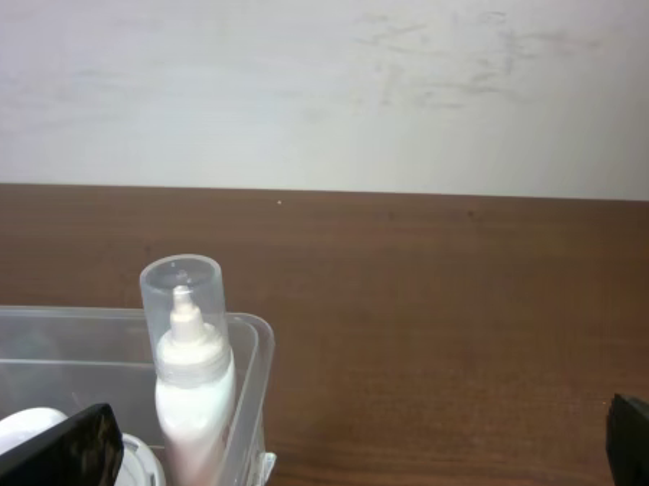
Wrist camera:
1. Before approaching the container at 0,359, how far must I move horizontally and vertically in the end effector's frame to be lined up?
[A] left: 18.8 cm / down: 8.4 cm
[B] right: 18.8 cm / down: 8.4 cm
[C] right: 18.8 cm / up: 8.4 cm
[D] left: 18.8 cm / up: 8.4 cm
[A]
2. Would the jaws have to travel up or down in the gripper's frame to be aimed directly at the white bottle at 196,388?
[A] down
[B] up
[A]
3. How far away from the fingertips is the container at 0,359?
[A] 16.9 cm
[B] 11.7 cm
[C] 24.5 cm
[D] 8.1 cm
[C]
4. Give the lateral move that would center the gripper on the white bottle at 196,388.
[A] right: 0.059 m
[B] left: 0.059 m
[B]
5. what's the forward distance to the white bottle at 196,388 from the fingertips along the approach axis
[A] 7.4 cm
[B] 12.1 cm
[A]
